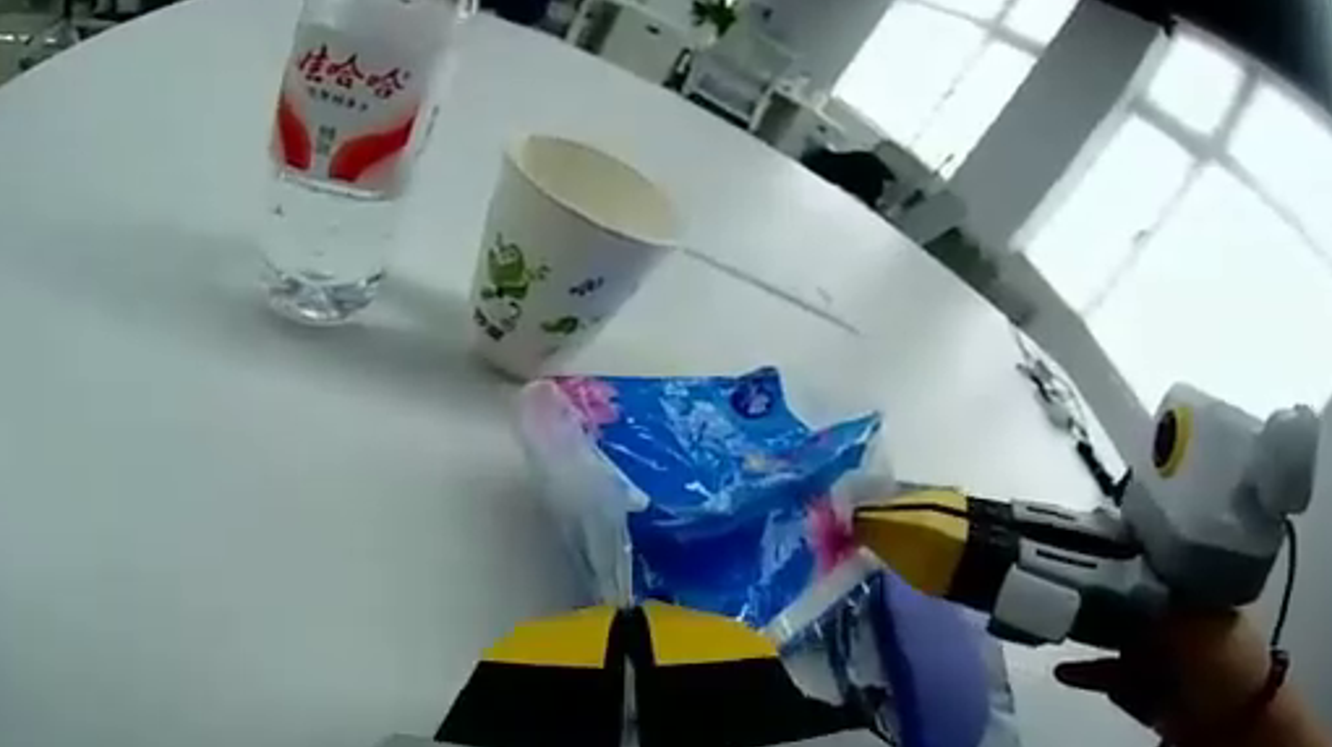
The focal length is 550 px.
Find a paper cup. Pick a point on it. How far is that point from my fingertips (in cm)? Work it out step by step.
Where the fingertips would meet: pixel (602, 587), depth ≈ 12.4 cm
Paper cup: pixel (575, 231), depth ≈ 17.1 cm
Forward = object depth − fingertip depth = 17.1 − 12.4 = 4.7 cm
Right of the fingertips ≈ -0.9 cm
Down from the fingertips ≈ -9.6 cm
Total distance = √(forward² + right² + down²) = √(4.7² + (-0.9)² + (-9.6)²) = 10.7 cm
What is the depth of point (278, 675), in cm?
10.6
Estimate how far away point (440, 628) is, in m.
0.139
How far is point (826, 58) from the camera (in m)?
3.913
